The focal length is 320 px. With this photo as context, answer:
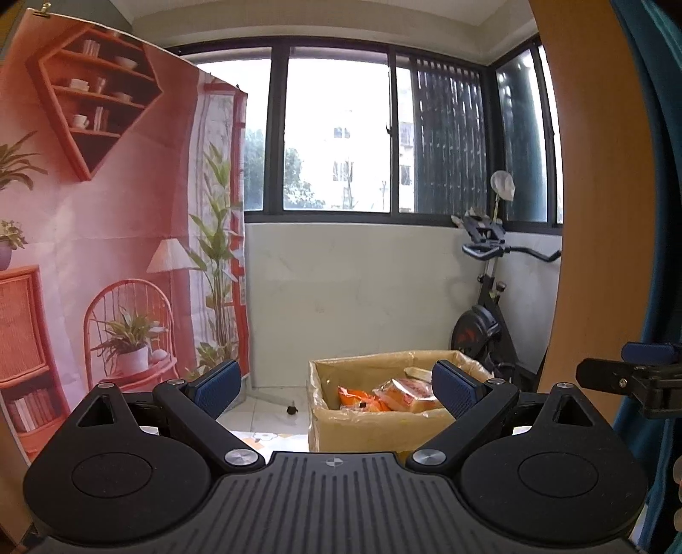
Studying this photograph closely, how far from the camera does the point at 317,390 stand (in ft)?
1.479

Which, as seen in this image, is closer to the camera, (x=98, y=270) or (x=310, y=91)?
(x=98, y=270)

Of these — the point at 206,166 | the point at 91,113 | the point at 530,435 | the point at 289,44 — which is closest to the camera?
the point at 530,435

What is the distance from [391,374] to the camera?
22.33 inches

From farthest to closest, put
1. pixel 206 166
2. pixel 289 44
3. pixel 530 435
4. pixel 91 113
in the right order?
pixel 289 44
pixel 206 166
pixel 91 113
pixel 530 435

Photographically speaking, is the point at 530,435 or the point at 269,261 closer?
the point at 530,435

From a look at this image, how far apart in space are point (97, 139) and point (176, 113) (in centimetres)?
36.7

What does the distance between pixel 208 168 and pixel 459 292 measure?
1.521 metres

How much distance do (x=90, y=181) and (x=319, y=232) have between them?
1.190 metres

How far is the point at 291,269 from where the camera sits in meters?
1.710

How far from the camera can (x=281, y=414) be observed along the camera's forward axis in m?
1.502

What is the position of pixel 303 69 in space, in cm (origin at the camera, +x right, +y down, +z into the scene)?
(-21.2, -137.9, 165.6)

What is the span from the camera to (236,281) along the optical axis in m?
1.448

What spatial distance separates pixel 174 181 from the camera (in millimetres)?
1022

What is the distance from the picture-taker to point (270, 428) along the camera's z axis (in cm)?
137.6

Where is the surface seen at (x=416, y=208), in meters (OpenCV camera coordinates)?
(0.491, -0.490, 1.878)

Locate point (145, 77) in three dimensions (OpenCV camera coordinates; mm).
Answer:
(-666, -733, 775)

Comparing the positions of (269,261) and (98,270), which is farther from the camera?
(269,261)

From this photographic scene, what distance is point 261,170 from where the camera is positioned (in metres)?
1.741

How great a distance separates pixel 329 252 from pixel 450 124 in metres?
1.210

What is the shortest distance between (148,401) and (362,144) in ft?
6.338

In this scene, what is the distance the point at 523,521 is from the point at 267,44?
228.4 cm

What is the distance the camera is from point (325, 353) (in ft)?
5.924
